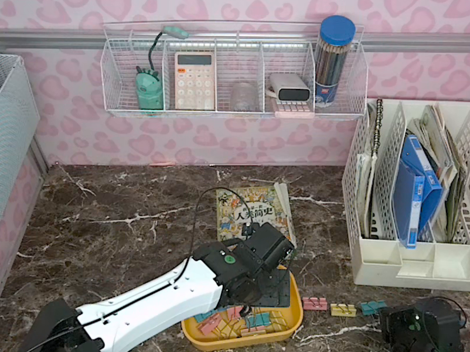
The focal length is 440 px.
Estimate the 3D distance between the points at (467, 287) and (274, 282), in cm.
49.3
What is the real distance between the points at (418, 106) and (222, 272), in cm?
66.1
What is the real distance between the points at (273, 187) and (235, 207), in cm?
11.6
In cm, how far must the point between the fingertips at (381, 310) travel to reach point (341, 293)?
10.0
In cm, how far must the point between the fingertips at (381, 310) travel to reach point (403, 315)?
10.6
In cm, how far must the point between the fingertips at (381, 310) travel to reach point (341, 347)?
11.2
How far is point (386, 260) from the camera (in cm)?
101.2
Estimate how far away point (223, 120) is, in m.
1.164
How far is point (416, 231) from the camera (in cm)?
91.1
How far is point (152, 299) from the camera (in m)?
0.519
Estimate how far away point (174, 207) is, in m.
1.148
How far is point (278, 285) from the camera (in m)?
0.749
